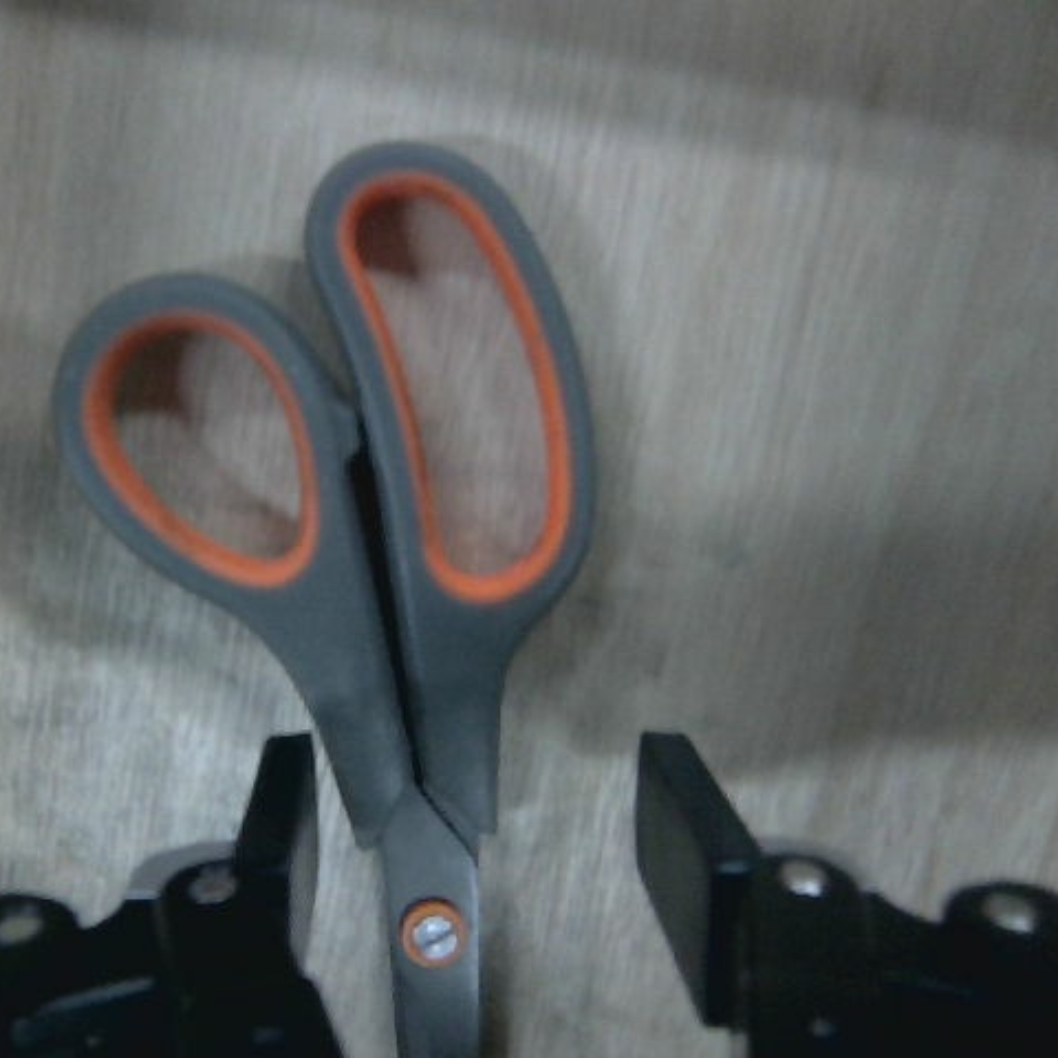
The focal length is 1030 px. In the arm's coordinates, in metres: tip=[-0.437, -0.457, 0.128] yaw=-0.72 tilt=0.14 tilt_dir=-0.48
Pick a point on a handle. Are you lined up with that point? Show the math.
Handle: at (461, 618)
Going straight down, the gripper lands at: (481, 774)
Gap right in the picture ≈ -0.003 m
Gap up in the picture ≈ 0.025 m
Picture right, in the arm's axes = (cos(yaw), sin(yaw)) = (cos(-0.72), sin(-0.72)) = (0.752, -0.659)
Picture up, in the arm's axes = (-sin(yaw), cos(yaw)) = (0.659, 0.752)
Move = gap right * picture right + gap up * picture up = -0.003 * (0.752, -0.659) + 0.025 * (0.659, 0.752) = (0.014, 0.021) m
Target = tip + move = (-0.437, -0.457) + (0.014, 0.021) = (-0.423, -0.436) m
Distance to move = sqrt(0.014^2 + 0.021^2) = 0.025 m
Lined up (within 0.02 m)? 0.025 >= 0.02, so no
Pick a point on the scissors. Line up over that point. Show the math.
Scissors: at (393, 638)
Going straight down, the gripper lands at: (481, 774)
Gap right in the picture ≈ -0.013 m
Gap up in the picture ≈ 0.021 m
Picture right, in the arm's axes = (cos(yaw), sin(yaw)) = (cos(-0.72), sin(-0.72)) = (0.752, -0.659)
Picture up, in the arm's axes = (-sin(yaw), cos(yaw)) = (0.659, 0.752)
Move = gap right * picture right + gap up * picture up = -0.013 * (0.752, -0.659) + 0.021 * (0.659, 0.752) = (0.004, 0.024) m
Target = tip + move = (-0.437, -0.457) + (0.004, 0.024) = (-0.433, -0.433) m
Distance to move = sqrt(0.004^2 + 0.024^2) = 0.024 m
Lined up before moving (within 0.02 m)? 0.024 >= 0.02, so no
